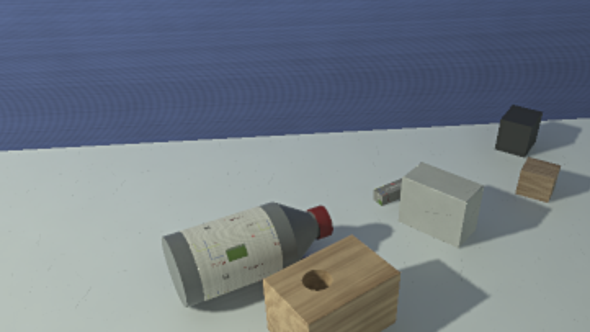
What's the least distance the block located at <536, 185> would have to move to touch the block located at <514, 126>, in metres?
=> approximately 0.049 m
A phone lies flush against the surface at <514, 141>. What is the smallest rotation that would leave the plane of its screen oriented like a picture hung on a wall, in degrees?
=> approximately 0°
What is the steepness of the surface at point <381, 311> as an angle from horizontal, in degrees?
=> approximately 90°
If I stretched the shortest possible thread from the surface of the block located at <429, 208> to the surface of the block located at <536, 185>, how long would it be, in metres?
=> approximately 0.083 m
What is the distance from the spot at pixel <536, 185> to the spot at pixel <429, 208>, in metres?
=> approximately 0.136 m
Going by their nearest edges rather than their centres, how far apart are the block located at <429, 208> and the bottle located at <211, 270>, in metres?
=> approximately 0.083 m
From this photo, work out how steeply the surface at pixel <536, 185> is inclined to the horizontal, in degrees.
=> approximately 90°
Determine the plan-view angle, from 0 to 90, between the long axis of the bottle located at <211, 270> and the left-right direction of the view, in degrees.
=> approximately 26°
